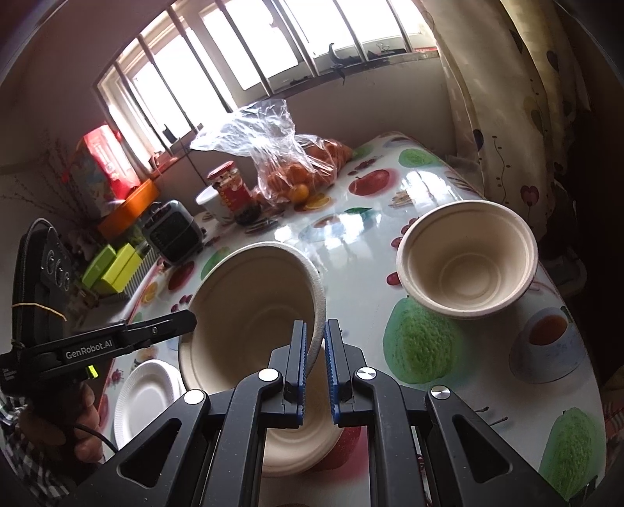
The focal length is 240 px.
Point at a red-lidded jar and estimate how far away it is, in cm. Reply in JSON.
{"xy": [226, 180], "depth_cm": 43.8}
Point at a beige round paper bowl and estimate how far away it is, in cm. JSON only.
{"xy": [467, 259], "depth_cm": 21.2}
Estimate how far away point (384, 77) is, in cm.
47.6
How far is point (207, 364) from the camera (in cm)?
16.6
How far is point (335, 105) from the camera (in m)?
0.544
